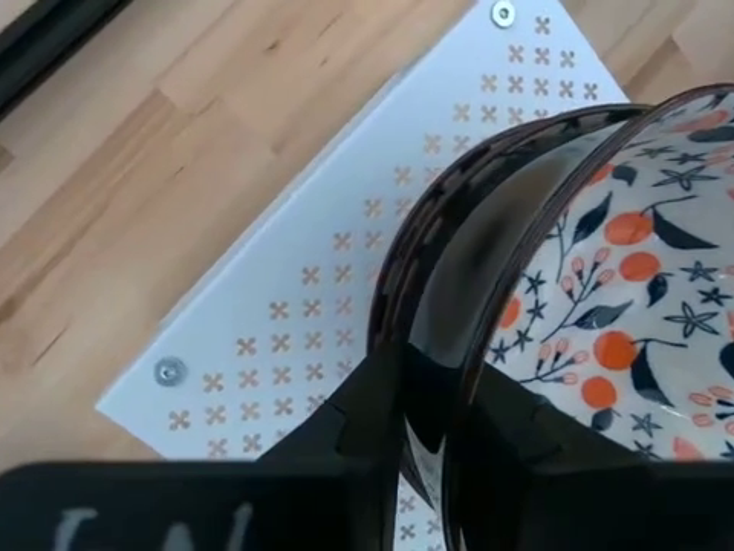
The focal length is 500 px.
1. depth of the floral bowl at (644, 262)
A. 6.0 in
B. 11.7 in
A
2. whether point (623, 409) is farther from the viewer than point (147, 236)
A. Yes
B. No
B
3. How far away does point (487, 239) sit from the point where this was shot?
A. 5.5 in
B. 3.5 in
B
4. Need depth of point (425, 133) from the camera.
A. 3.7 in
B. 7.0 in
B
